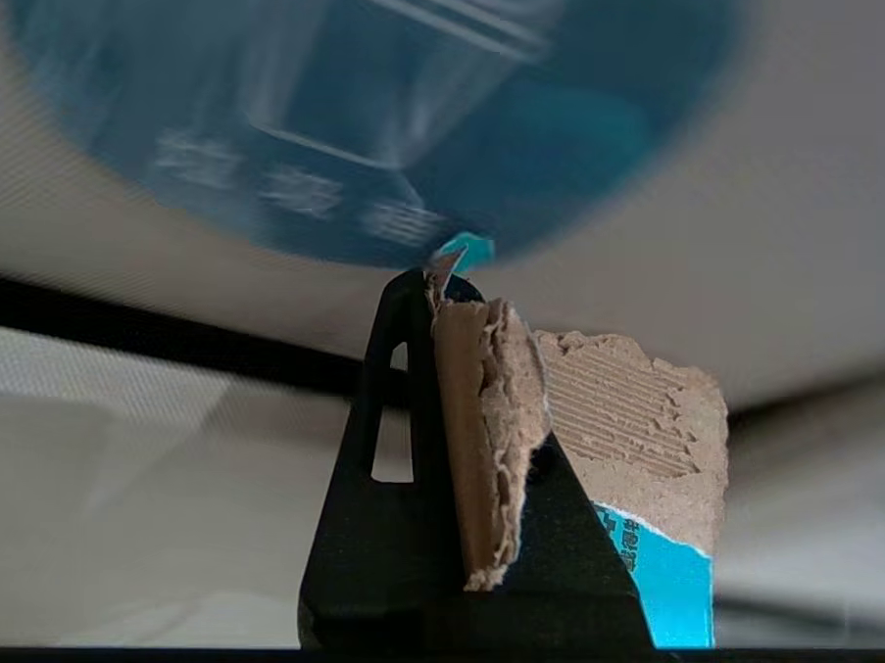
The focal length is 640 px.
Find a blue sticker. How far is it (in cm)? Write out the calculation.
Location: (368, 106)
Opposite edges: (55, 112), (691, 112)
Size in the image = 691 - 55 = 636 px
Actual size ~ 9.1 cm
Depth = focal length * actual size / size in the image = 640 * 9.1 / 636 = 9.2 cm
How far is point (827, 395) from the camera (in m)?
0.162
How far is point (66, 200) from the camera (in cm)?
10.9
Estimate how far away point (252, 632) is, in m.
0.394
